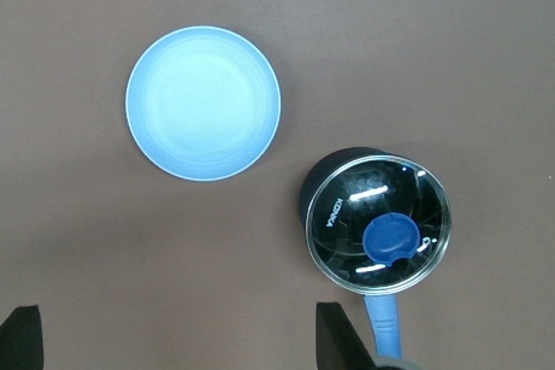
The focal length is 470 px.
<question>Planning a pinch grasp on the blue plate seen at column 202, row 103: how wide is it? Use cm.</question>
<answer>20</answer>
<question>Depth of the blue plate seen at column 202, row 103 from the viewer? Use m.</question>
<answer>0.62</answer>
